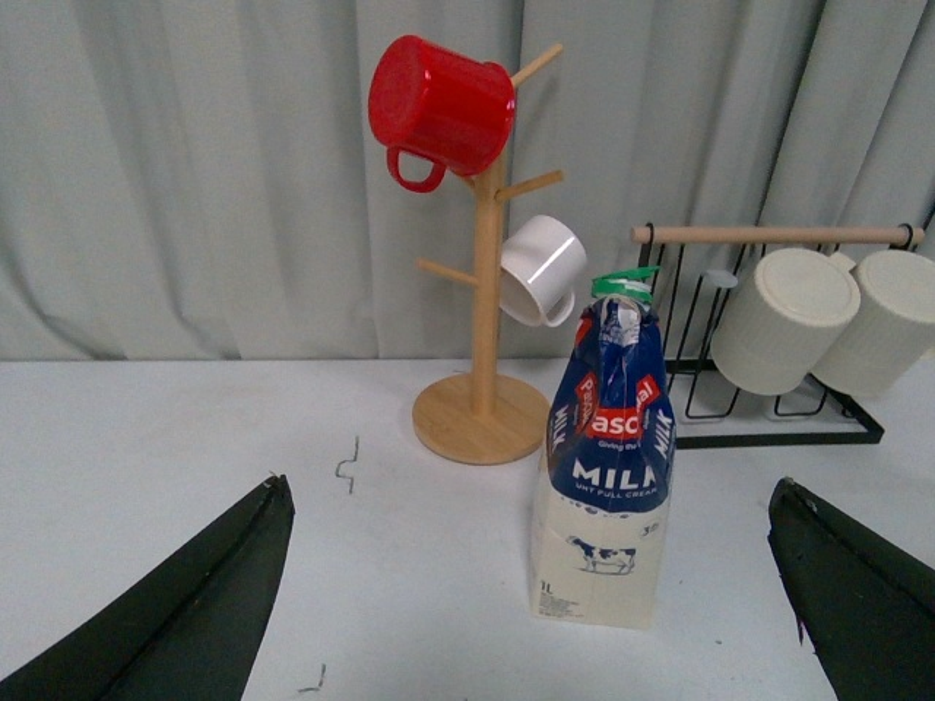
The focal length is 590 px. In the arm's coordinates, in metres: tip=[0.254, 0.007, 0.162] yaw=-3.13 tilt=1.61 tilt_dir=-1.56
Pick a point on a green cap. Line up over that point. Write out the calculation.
Green cap: at (624, 284)
Going straight down, the gripper lands: below the image
Offset right in the image: about 0.072 m
Offset up in the image: about 0.196 m
Image right, in the arm's axes = (cos(yaw), sin(yaw)) = (cos(-3.13), sin(-3.13)) = (-1.000, -0.012)
Image up, in the arm's axes = (-sin(yaw), cos(yaw)) = (0.012, -1.000)
Move = offset right * image right + offset up * image up = 0.072 * (-1.000, -0.012) + 0.196 * (0.012, -1.000) = (-0.070, -0.197) m
Goal = tip + move = (0.254, 0.007) + (-0.070, -0.197) = (0.184, -0.190) m
Distance to move = sqrt((-0.070)^2 + (-0.197)^2) = 0.209 m
Lined up to begin with (within 0.02 m)? 0.209 >= 0.02, so no
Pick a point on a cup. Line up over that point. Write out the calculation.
Cup: at (544, 256)
Going straight down, the gripper lands: below the image
Offset right in the image: about 0.058 m
Offset up in the image: about 0.376 m
Image right, in the arm's axes = (cos(yaw), sin(yaw)) = (cos(-3.13), sin(-3.13)) = (-1.000, -0.012)
Image up, in the arm's axes = (-sin(yaw), cos(yaw)) = (0.012, -1.000)
Move = offset right * image right + offset up * image up = 0.058 * (-1.000, -0.012) + 0.376 * (0.012, -1.000) = (-0.053, -0.377) m
Goal = tip + move = (0.254, 0.007) + (-0.053, -0.377) = (0.201, -0.370) m
Distance to move = sqrt((-0.053)^2 + (-0.377)^2) = 0.381 m
Lined up to begin with (within 0.02 m)? 0.381 >= 0.02, so no
